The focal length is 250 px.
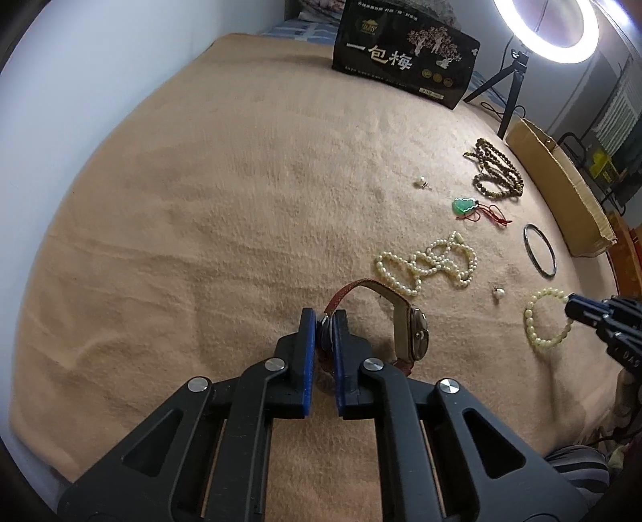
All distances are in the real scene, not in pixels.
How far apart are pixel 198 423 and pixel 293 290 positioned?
10.4cm

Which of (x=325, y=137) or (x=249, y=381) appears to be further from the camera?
(x=325, y=137)

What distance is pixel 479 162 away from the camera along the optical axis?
0.26 metres

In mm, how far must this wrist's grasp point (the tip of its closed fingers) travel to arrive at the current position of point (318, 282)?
28

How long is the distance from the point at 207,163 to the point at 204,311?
12.5cm

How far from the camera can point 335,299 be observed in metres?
0.14

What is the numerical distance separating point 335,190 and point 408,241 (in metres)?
0.07

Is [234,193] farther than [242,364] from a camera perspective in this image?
Yes

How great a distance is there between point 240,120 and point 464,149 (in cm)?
28.1

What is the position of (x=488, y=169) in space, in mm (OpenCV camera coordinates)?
(218, -110, 256)

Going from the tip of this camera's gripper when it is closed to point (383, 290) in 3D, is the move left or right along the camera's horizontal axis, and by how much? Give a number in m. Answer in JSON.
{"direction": "right", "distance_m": 0.035}

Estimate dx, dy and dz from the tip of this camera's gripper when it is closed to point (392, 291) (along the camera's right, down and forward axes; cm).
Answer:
(3.9, -1.4, 0.1)

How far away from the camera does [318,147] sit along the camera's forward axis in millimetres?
213

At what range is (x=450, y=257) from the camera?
0.586 ft

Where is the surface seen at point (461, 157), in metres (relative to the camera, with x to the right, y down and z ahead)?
(0.174, -0.120, 0.257)

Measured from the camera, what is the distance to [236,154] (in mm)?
194

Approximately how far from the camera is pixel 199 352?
0.395ft

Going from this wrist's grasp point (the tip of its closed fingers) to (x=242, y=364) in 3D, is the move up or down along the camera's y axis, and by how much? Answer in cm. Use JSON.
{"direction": "down", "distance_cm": 2.6}

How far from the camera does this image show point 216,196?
6.69 inches

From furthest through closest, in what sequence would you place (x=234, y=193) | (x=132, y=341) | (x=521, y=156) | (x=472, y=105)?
(x=472, y=105), (x=521, y=156), (x=234, y=193), (x=132, y=341)

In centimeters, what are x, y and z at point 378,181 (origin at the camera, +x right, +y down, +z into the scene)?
(4.9, -6.3, 20.4)

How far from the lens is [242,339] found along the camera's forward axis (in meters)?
0.13

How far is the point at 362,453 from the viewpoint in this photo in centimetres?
10.6

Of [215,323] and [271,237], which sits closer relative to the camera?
[215,323]

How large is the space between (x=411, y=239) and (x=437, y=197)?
2.52 inches

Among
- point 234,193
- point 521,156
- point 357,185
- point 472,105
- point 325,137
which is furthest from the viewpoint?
point 472,105

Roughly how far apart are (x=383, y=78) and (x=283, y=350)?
429 millimetres
